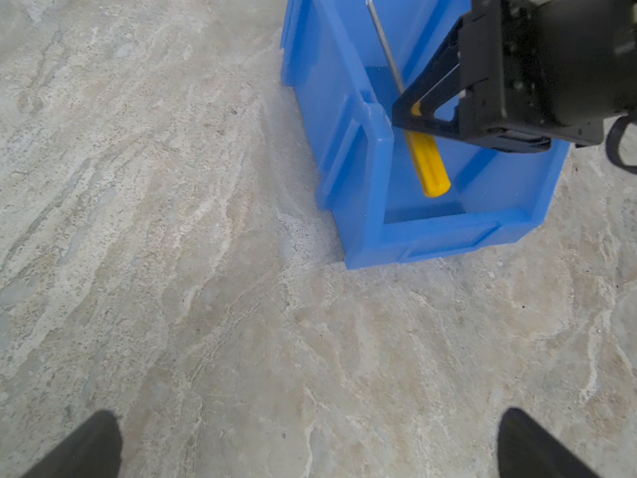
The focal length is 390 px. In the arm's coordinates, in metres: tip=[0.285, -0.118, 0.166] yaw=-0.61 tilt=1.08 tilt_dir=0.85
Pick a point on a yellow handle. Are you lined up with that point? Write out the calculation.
Yellow handle: pixel (424, 148)
Spot straight below the gripper: (249, 468)
Error right in the image ≈ 0.100 m
Error up in the image ≈ 0.171 m
Image right, in the arm's axes = (cos(yaw), sin(yaw)) = (cos(-0.61), sin(-0.61)) = (0.820, -0.573)
Image up, in the arm's axes = (-sin(yaw), cos(yaw)) = (0.573, 0.820)
Move = error right · image right + error up · image up = 0.100 · (0.820, -0.573) + 0.171 · (0.573, 0.820) = (0.180, 0.083) m
New position = tip + move = (0.285, -0.118) + (0.180, 0.083) = (0.465, -0.035) m
Distance to move = √(0.180² + 0.083²) = 0.198 m
Lined up (within 0.02 m)? 0.198 ≥ 0.02, so no
